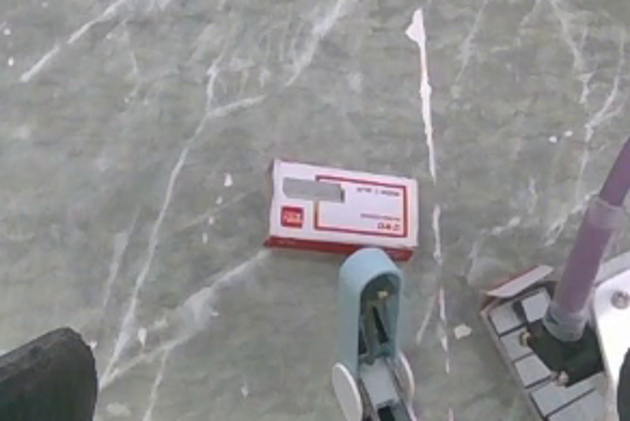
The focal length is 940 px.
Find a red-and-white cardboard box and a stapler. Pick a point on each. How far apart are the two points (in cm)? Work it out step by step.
Red-and-white cardboard box: at (344, 210), depth ~ 42.4 cm
Stapler: at (370, 376), depth ~ 39.3 cm
Difference in the image plane ~ 7.2 cm
Depth difference = 42.4 - 39.3 = 3.1 cm
Straight-line distance = sqrt(difference in the image plane**2 + depth difference**2) = sqrt(7.2**2 + 3.1**2) = 7.8 cm
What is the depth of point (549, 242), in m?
0.468
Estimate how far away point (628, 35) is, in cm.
53.4
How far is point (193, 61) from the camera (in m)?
0.446
